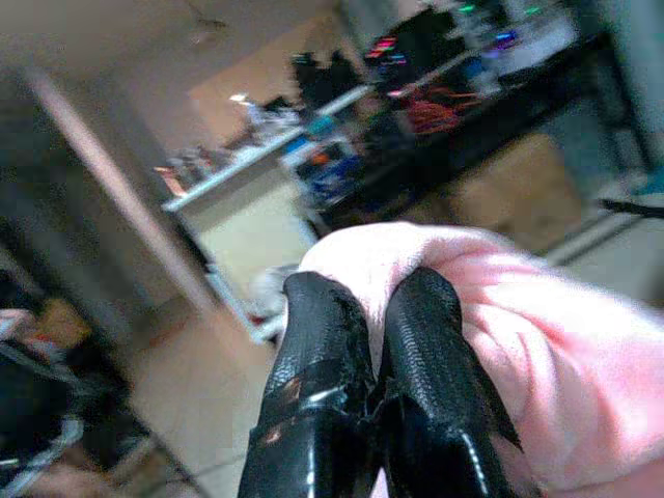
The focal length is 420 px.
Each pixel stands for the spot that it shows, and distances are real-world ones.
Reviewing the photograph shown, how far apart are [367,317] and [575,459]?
0.192ft

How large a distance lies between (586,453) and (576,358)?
0.020 m

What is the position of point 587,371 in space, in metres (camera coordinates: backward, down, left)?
(-0.096, 0.029, -0.058)

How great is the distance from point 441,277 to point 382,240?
0.017m

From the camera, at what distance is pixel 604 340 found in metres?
0.099

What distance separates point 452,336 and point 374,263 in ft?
0.081

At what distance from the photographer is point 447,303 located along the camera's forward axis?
7.7cm

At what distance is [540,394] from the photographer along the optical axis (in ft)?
0.283

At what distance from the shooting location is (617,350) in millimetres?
99

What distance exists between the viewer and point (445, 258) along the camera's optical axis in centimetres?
10.8

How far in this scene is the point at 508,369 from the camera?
85mm

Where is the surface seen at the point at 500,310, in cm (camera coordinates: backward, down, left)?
(-10.1, 1.5, -4.0)

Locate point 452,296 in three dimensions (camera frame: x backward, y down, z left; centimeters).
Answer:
(-8.1, 1.0, -2.3)

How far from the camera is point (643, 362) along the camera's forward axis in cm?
9.8

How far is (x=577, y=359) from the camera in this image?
0.320 ft

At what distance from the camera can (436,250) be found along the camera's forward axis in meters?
0.102
